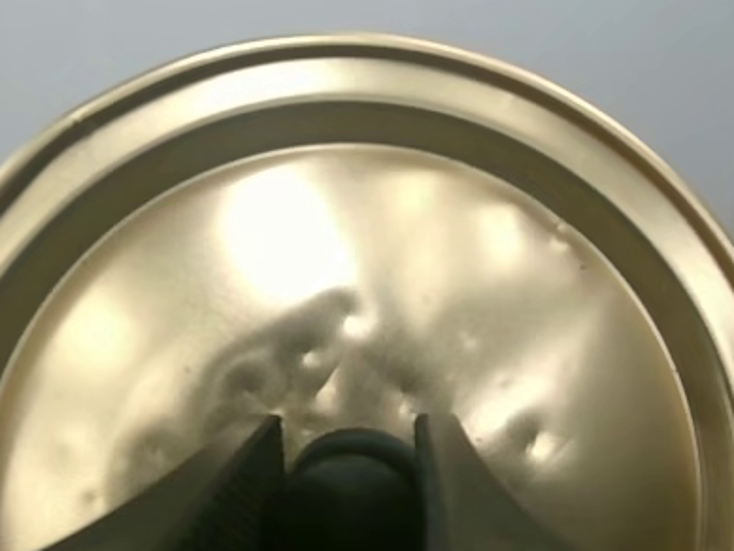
**Does the camera see the spot at pixel column 653, row 21 at a greater distance than the spot at pixel column 36, row 99? Yes or no?**
yes

**Which of the spot at pixel column 667, row 123 and the spot at pixel column 197, row 23 is the camera farther from?**
It would be the spot at pixel column 667, row 123.

**please estimate depth for the spot at pixel column 508, row 34**
It's 44.7 cm away.

**Tell me how far into the scene the spot at pixel column 574, row 6 sits, measured from the camera.**
The camera is 45.2 cm from the spot at pixel column 574, row 6.

**Estimate depth: the spot at pixel column 659, row 140.**
The spot at pixel column 659, row 140 sits about 48.8 cm away.

